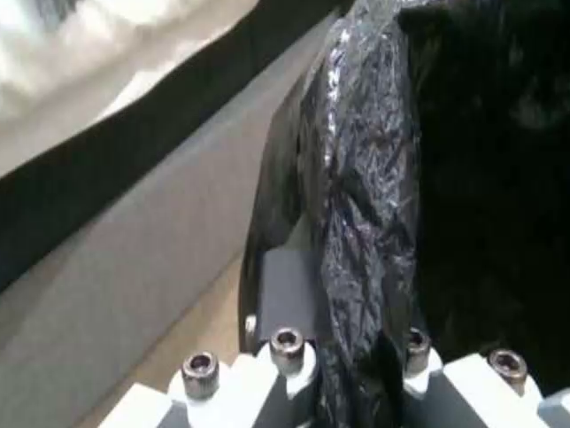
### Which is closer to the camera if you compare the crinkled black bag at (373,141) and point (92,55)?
the crinkled black bag at (373,141)

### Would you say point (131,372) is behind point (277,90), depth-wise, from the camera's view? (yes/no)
no

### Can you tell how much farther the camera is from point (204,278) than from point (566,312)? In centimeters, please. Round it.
43 centimetres

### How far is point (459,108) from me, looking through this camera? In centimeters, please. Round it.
17 centimetres

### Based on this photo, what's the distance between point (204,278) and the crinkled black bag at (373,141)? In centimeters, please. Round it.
57 centimetres

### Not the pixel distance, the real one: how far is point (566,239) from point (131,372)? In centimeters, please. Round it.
50 centimetres

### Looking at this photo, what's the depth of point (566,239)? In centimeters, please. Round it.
21 centimetres

